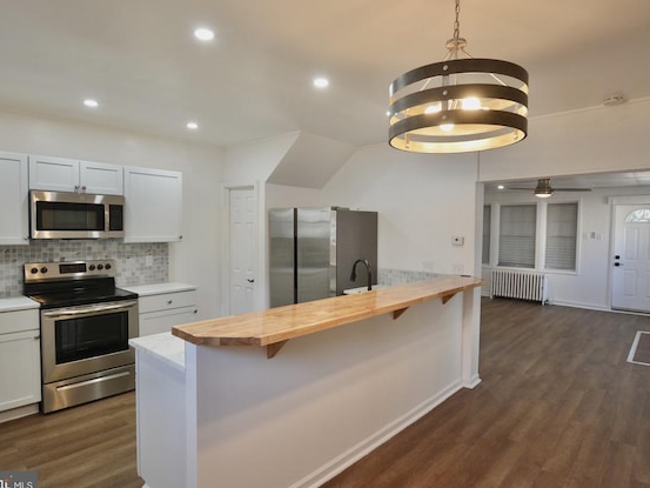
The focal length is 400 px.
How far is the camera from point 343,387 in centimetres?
254

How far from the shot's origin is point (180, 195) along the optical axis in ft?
14.4

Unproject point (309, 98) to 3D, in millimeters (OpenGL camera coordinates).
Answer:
(-120, 1161, -3172)

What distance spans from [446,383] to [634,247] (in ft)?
20.0

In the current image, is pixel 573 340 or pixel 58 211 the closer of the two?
pixel 58 211

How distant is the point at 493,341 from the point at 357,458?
360 cm

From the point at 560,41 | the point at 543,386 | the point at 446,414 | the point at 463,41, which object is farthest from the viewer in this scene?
the point at 543,386

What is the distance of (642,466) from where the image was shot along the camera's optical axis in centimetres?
260

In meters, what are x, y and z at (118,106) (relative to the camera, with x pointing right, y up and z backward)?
(-1.80, 1.19, -3.49)

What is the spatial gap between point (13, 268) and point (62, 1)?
270cm

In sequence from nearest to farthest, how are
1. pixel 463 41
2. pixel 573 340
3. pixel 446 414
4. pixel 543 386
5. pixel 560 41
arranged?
1. pixel 463 41
2. pixel 560 41
3. pixel 446 414
4. pixel 543 386
5. pixel 573 340

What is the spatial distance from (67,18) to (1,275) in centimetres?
260

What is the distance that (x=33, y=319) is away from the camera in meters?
3.24

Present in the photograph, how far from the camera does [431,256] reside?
422 centimetres

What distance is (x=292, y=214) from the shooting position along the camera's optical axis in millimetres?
4491

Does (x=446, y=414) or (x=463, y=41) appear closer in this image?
(x=463, y=41)

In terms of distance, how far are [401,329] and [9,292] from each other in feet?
11.4

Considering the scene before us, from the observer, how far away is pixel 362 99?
3.19 m

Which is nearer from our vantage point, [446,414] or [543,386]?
[446,414]

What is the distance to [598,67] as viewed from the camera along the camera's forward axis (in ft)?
8.21

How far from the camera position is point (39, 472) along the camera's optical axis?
8.34 feet

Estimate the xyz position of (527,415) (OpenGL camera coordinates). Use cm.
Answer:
(171, -145, -331)

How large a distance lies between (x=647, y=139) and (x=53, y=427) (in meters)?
5.07
